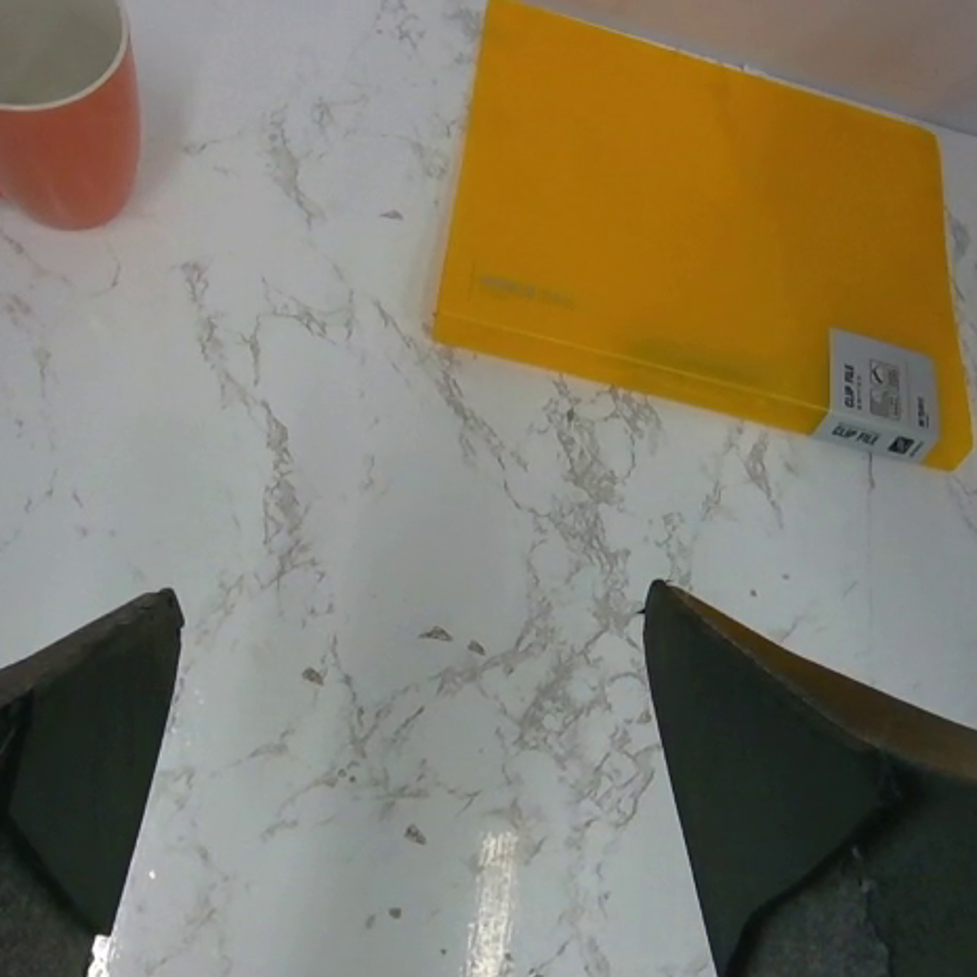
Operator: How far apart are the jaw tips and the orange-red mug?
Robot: ~35.0 cm.
